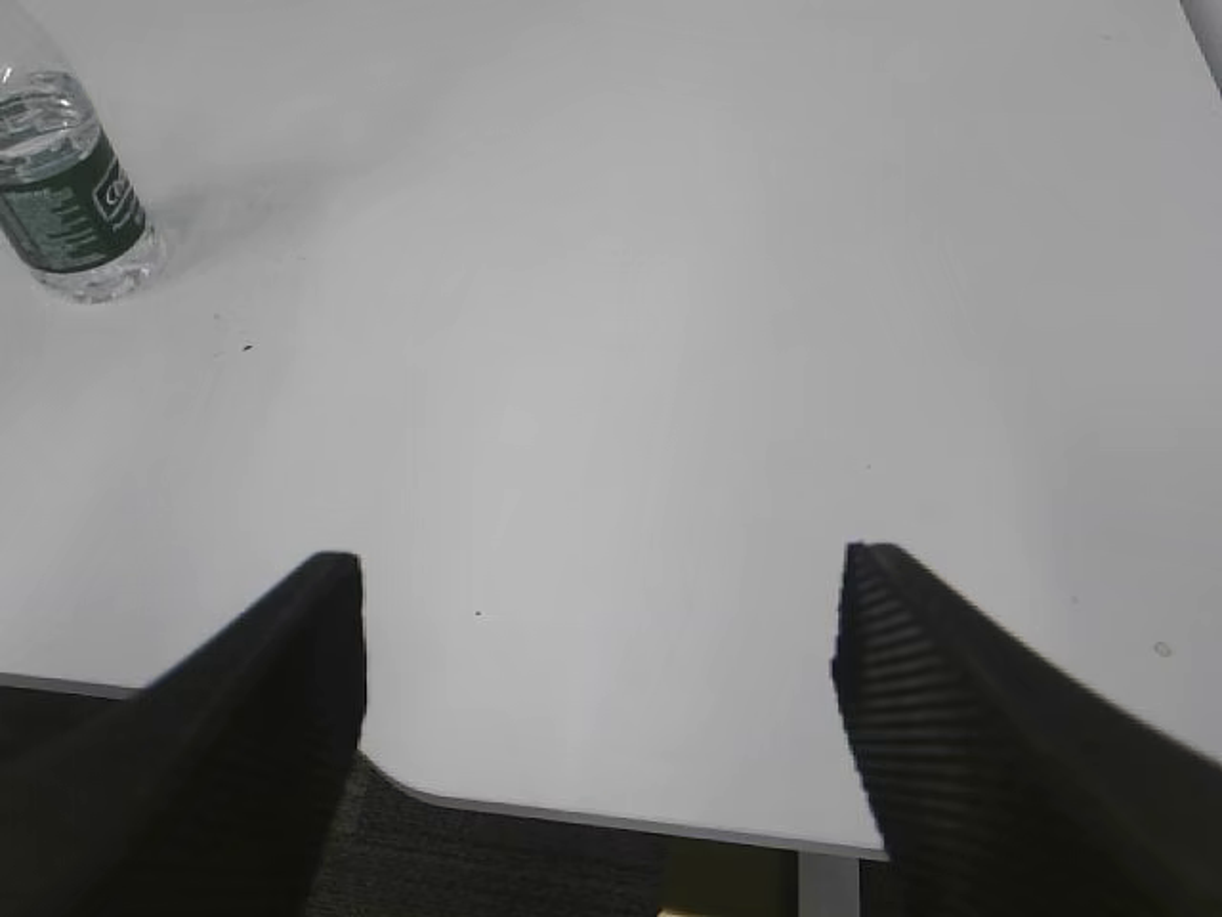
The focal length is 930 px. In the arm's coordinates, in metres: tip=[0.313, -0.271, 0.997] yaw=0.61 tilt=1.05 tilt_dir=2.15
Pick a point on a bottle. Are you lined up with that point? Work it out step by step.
Bottle: at (73, 220)
Spot straight below the gripper: (567, 908)
Error right in the image: about -0.216 m
Error up in the image: about 0.266 m
Image right, in the arm's axes = (cos(yaw), sin(yaw)) = (cos(0.61), sin(0.61)) = (0.820, 0.573)
Image up, in the arm's axes = (-sin(yaw), cos(yaw)) = (-0.573, 0.820)
Move = error right * image right + error up * image up = -0.216 * (0.820, 0.573) + 0.266 * (-0.573, 0.820) = (-0.330, 0.094) m
Goal = tip + move = (0.313, -0.271) + (-0.330, 0.094) = (-0.017, -0.177) m
Distance to move = sqrt((-0.330)^2 + 0.094^2) = 0.343 m
Lined up (within 0.02 m)? 0.343 >= 0.02, so no
